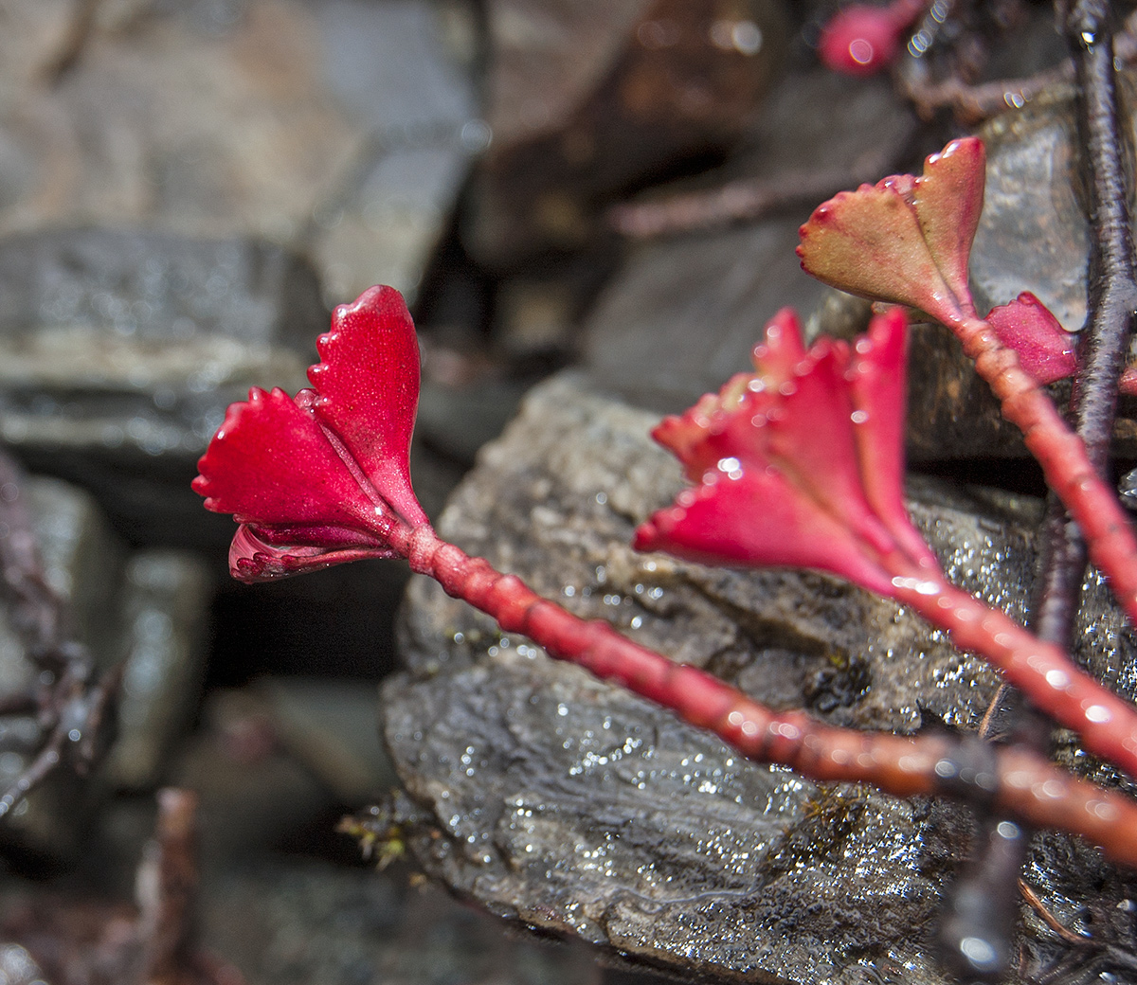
[request] Depth reading at the red leaf tip located at (800, 461)?
[reply] ~2.6 in.
[request] What distance separates the red succulent plant located at (325, 451) from the camera?
[reply] ~3.0 in.
[request] How far is the point at (460, 666) from me, looking through this camera?
[reply] ~4.5 in.
[request] Taking 2 in as the threshold, is the point at (794, 842) beyond it from the camera?
[reply] Yep.
[request] The point at (489, 667) vs the point at (934, 201), which is nearer the lens?
[reply] The point at (934, 201).
[request] How distant is the red leaf tip located at (800, 461) from the red succulent plant located at (325, 451)?
[reply] ~1.3 in.
[request] What is the direct line distance between the point at (489, 667) and the point at (794, 842)?
[reply] ~1.5 in.
[request] How far are the point at (460, 666) and the point at (934, 201) from each other?
[reply] ~2.7 in.
